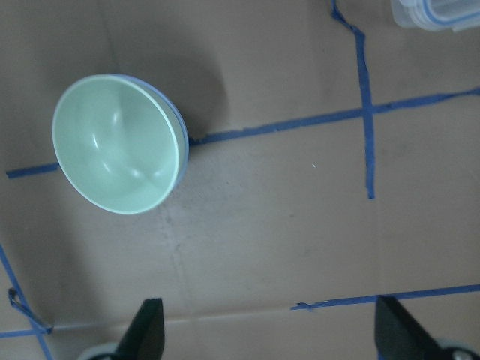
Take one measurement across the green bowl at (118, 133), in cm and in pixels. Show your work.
Physical size: about 13.4 cm
Opposite edges: (61, 97), (175, 185)
Apparent size = sqrt((175 - 61)^2 + (185 - 97)^2) = 144 px
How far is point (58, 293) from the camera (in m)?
0.480
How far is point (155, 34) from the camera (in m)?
0.356
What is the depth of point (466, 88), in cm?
34.7
